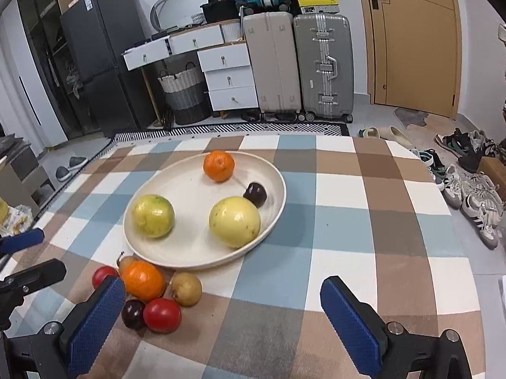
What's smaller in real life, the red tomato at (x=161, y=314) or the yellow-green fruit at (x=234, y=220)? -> the red tomato
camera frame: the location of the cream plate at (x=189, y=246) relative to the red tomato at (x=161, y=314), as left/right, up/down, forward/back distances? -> right by 0.5 inches, up by 1.8 inches, forward by 3.2 inches
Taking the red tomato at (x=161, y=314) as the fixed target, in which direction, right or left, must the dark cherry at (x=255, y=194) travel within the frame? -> left
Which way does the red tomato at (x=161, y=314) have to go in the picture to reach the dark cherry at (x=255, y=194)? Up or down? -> up
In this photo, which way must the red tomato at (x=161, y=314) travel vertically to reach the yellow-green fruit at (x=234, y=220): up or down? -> up
